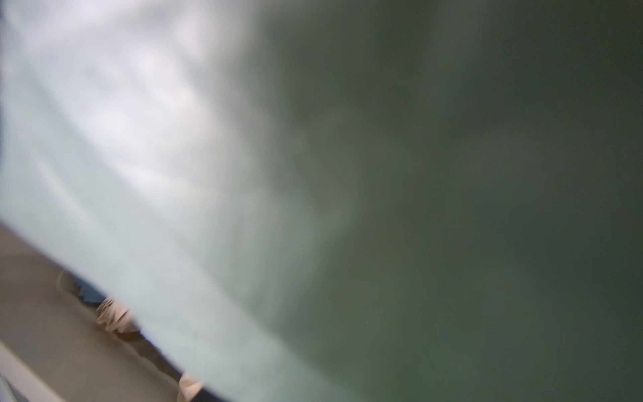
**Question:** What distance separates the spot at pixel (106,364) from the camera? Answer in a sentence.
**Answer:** The spot at pixel (106,364) sits 0.223m from the camera.

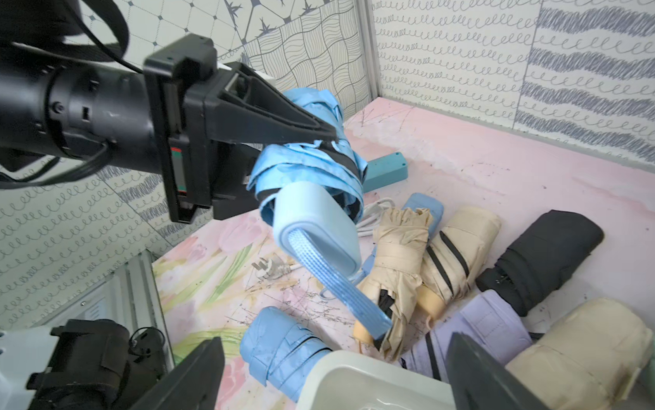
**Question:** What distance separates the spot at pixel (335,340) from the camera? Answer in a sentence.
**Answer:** The spot at pixel (335,340) sits 0.359m from the camera.

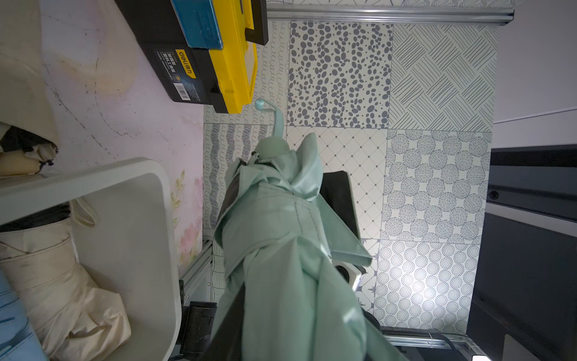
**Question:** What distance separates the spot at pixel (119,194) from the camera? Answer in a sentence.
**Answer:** The spot at pixel (119,194) sits 0.210m from the camera.

